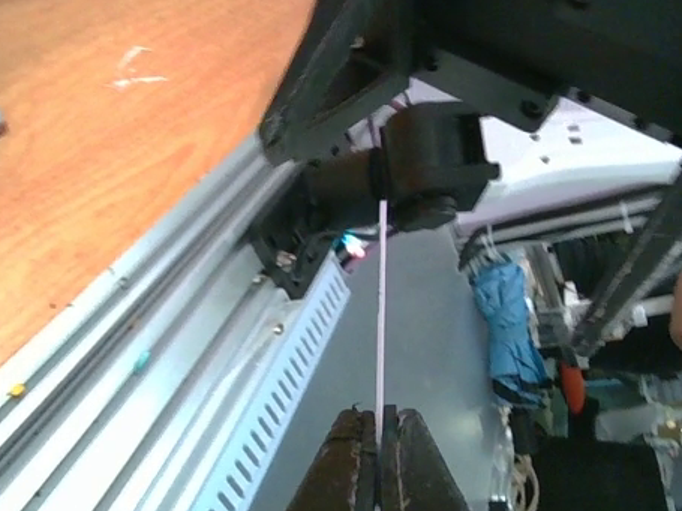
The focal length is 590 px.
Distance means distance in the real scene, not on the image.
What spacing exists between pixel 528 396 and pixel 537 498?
64.3 cm

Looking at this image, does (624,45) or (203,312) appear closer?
(624,45)

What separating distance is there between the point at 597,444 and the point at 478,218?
951 mm

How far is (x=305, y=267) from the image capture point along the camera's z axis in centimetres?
44.8

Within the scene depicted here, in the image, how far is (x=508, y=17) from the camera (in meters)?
0.170

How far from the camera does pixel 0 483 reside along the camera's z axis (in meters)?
0.249

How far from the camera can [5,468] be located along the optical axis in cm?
25.4

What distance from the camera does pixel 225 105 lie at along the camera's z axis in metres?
0.421

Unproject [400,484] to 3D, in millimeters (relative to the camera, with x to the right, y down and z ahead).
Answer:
(7, 27, 69)

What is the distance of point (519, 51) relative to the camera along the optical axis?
17.7 cm

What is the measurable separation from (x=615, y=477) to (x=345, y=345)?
3.842ft

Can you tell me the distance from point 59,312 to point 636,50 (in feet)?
0.862

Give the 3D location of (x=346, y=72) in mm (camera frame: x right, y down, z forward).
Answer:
(2, -57, 182)

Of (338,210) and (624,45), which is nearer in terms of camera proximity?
(624,45)

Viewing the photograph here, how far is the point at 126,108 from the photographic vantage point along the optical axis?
1.115ft

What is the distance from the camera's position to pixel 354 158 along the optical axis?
1.501ft

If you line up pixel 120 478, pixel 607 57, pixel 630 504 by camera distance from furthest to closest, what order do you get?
pixel 630 504 → pixel 120 478 → pixel 607 57

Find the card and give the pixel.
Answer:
(381, 312)
